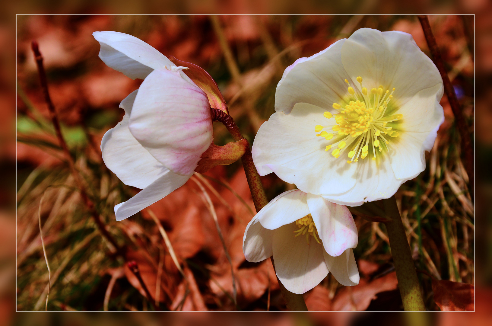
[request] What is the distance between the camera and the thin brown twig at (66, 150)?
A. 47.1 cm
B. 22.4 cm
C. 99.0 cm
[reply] B
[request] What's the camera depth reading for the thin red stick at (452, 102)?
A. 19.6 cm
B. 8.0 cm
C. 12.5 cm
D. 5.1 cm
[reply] A
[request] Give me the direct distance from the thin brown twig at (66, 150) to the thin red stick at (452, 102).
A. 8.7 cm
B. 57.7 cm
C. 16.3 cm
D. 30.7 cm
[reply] C
